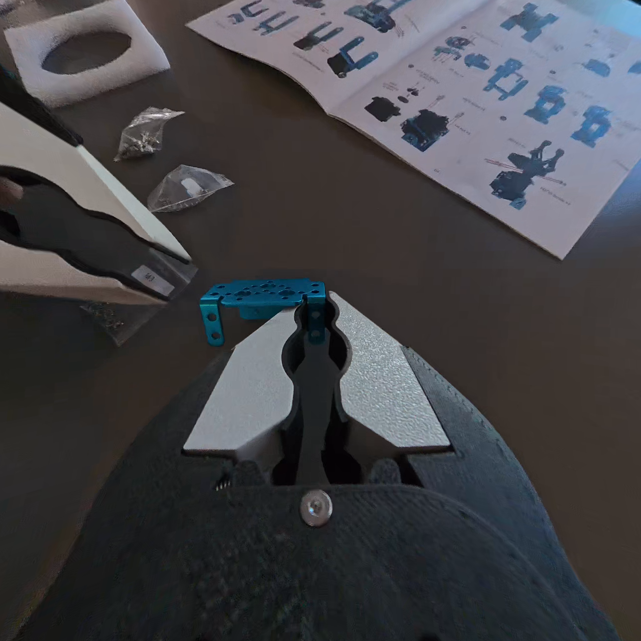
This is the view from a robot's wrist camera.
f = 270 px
Can you tell how far point (327, 196) is from the camera?
A) 19.7 cm B) 28.1 cm C) 40.1 cm

A)

How far away does point (42, 248) sit from the point where this was shot?
A) 12.1 cm B) 21.5 cm C) 68.2 cm D) 38.3 cm

A)

i need the depth for point (263, 375)
A) 5.6 cm B) 8.4 cm

B)

depth of point (16, 282)
A) 2.1 cm B) 3.7 cm C) 6.6 cm D) 11.6 cm

D)

